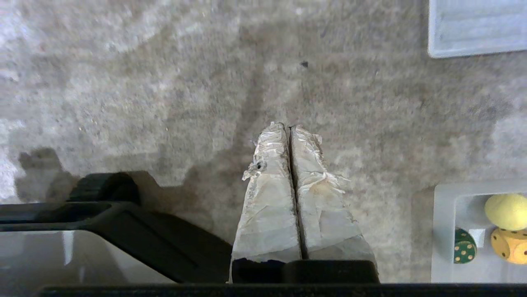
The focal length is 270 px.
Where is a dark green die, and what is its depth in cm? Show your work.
Pixel: (465, 246)
Endpoints: (464, 263), (466, 231)
Apparent span = √((466 - 464)² + (263 - 231)²) = 32 px
Real span ≈ 5.8 cm
Depth = focal length · real span / apparent span = 270 · 5.8 / 32 = 48.9 cm
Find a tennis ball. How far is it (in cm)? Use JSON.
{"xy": [507, 211], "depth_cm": 45.0}
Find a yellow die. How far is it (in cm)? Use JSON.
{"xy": [510, 245], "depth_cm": 46.6}
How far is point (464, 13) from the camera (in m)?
0.43
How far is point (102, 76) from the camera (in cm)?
50.0
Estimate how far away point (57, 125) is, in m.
0.53
